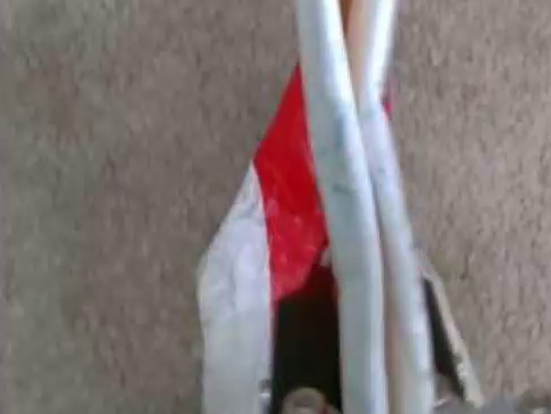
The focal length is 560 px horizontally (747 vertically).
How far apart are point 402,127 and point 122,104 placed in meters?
0.073

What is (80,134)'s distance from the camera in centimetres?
13.4

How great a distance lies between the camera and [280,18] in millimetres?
149

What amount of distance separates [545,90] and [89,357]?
0.137 metres

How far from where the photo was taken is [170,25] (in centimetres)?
14.3

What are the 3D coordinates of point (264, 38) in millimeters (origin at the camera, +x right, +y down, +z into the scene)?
(-3, -34, 148)

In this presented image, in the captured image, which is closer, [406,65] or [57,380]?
[57,380]

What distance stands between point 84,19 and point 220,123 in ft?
0.125

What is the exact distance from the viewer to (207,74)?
14.3 centimetres

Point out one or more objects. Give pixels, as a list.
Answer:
- packet (281, 230)

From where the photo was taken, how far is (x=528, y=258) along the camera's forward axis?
15.1 cm

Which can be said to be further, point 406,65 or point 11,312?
point 406,65

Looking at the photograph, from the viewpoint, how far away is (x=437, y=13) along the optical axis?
159 millimetres

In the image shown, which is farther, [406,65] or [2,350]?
[406,65]

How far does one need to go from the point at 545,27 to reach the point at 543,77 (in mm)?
13

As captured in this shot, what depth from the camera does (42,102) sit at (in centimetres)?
13.4

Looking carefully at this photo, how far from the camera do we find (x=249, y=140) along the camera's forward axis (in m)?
0.141

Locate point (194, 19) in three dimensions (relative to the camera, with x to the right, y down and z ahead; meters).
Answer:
(-0.021, -0.036, 0.145)
